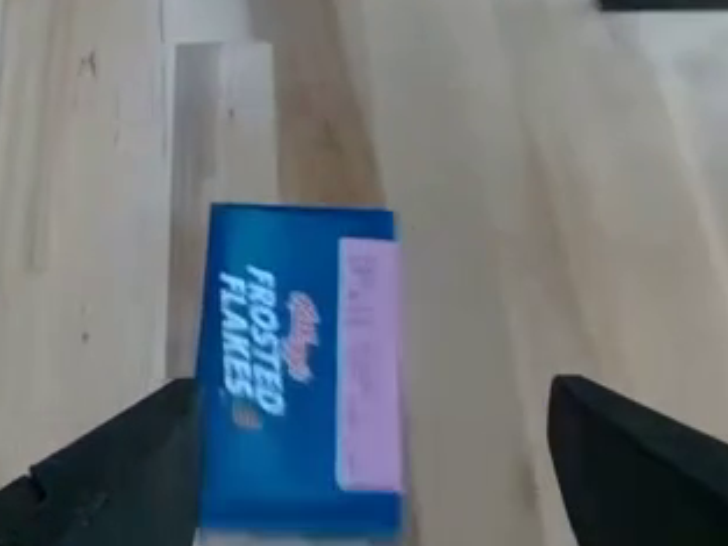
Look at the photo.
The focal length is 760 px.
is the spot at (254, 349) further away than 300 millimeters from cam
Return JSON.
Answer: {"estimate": false}
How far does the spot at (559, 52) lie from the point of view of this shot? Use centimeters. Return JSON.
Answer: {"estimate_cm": 36.0}
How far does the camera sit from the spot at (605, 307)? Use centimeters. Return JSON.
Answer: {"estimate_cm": 30.5}
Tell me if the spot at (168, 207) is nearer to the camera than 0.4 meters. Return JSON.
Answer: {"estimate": true}
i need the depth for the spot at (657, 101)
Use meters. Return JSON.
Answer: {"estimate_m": 0.353}
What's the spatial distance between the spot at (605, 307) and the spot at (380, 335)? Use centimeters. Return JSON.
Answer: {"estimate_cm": 17.2}
